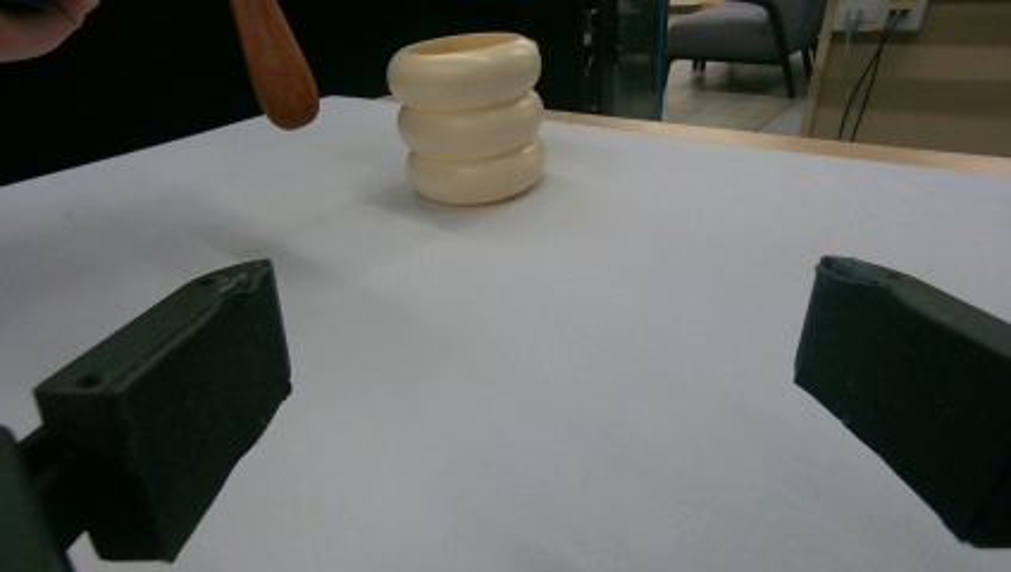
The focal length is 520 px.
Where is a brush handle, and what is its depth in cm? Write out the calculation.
Position in the image: (282, 79)
Edge pixels: (249, 68), (299, 52)
Size in pixels = sqrt((299 - 249)^2 + (68 - 52)^2) = 52 px
Physical size ≈ 2.6 cm
Depth = focal length * physical size / size in pixels = 520 * 2.6 / 52 = 26.0 cm
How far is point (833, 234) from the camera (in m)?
0.284
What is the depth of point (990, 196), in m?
0.301
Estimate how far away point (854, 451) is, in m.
0.167
